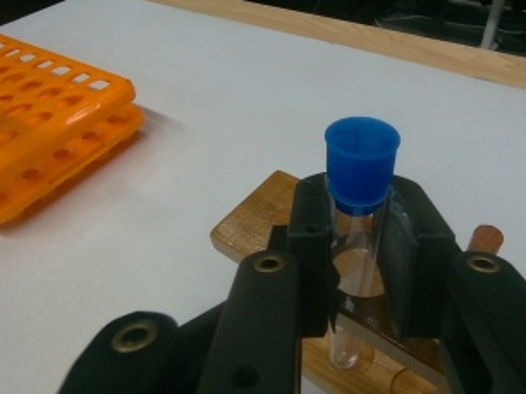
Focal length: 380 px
the depth at the blue cap? Round it. Don't use digits.
seven centimetres
The blue cap — real length? Round it. Don't use digits.
two centimetres
